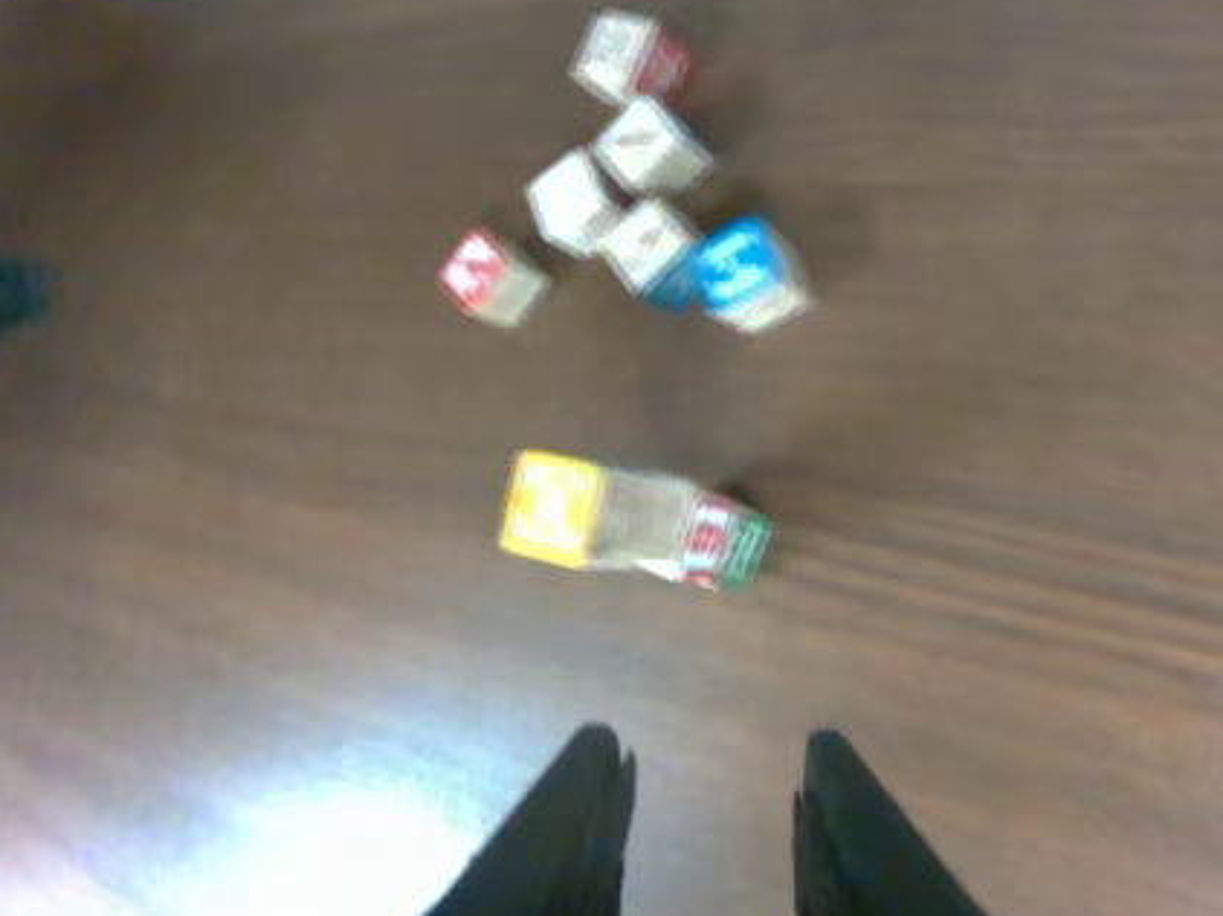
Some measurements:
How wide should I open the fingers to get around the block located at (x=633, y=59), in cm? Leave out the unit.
4.1
